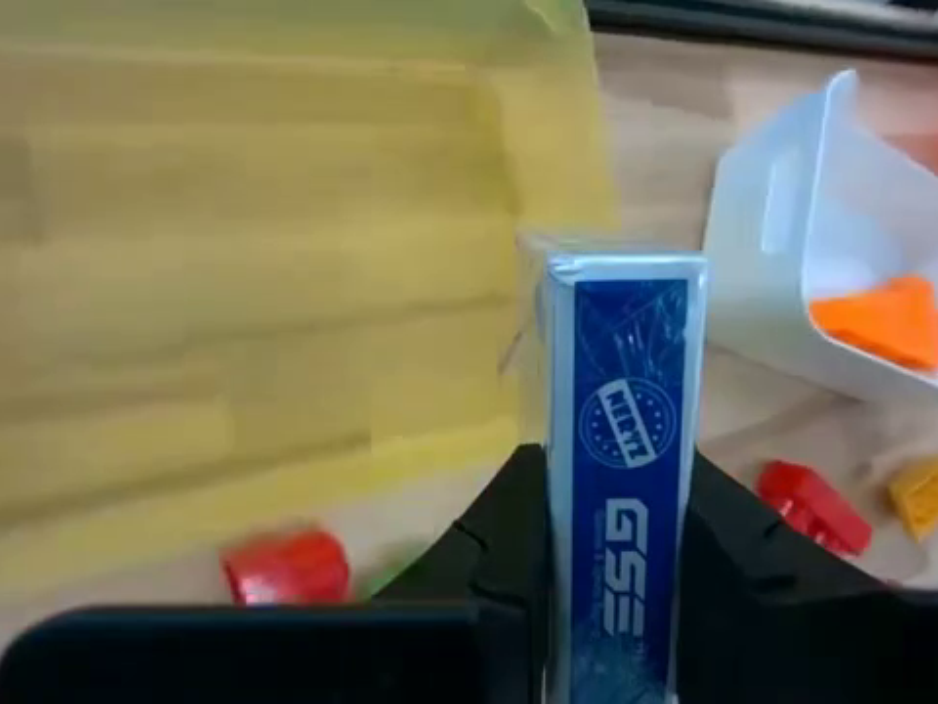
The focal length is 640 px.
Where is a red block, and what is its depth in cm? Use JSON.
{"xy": [286, 568], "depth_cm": 23.2}
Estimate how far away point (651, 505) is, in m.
0.075
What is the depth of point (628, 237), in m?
0.337
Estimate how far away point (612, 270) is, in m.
0.068
